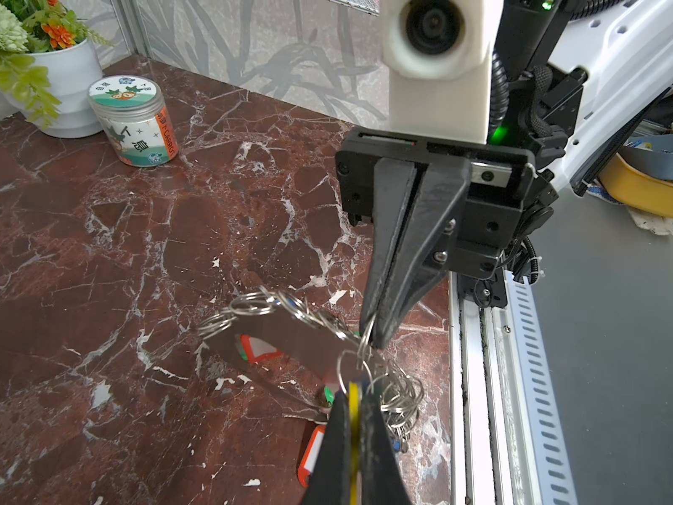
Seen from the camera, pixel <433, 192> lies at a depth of 0.130 metres.
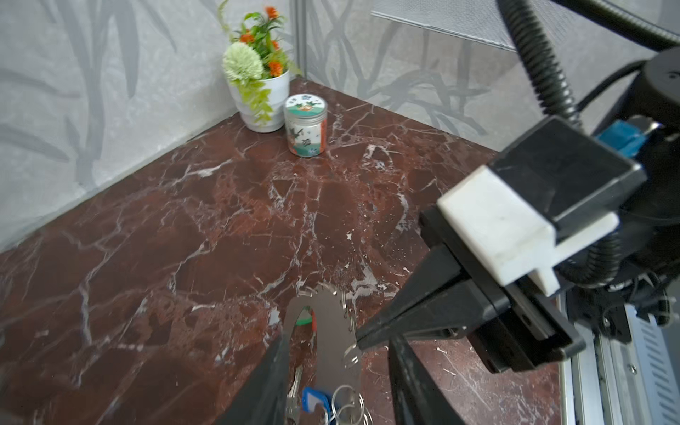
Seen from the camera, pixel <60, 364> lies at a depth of 0.258 metres.
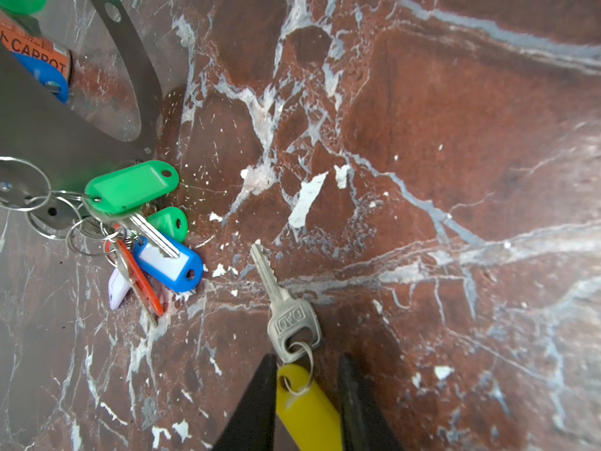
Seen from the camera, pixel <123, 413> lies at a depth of 0.168 metres.
